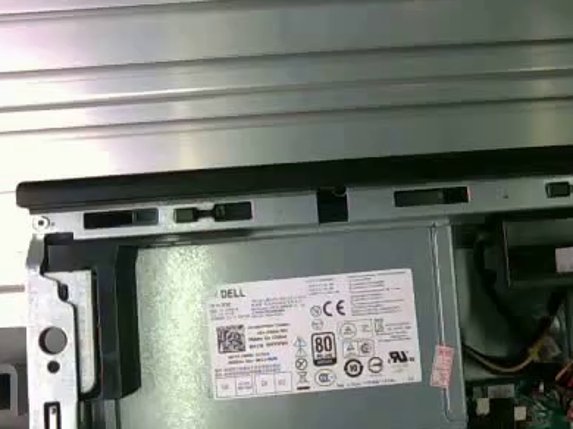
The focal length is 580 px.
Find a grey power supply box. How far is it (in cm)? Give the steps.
Pixel: (303, 337)
Endpoints: (141, 348), (457, 324)
Span in pixels = sqrt((457 - 141)^2 + (348 - 324)^2) = 317 px
Real span ≈ 11.8 cm
Depth = focal length * real span / span in pixels = 580 * 11.8 / 317 = 21.6 cm
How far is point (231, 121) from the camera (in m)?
0.382
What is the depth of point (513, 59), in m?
0.389
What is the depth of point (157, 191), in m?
0.208
